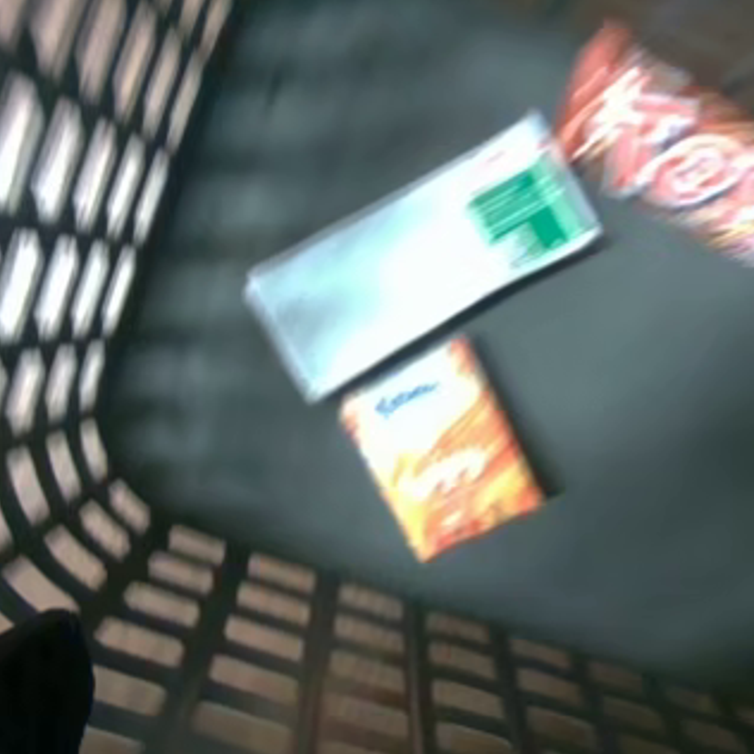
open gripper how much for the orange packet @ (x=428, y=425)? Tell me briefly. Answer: Looks like 55 mm.
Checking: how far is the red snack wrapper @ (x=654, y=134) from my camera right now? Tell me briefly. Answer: About 298 mm.
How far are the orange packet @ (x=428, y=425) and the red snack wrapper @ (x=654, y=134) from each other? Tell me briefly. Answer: roughly 142 mm
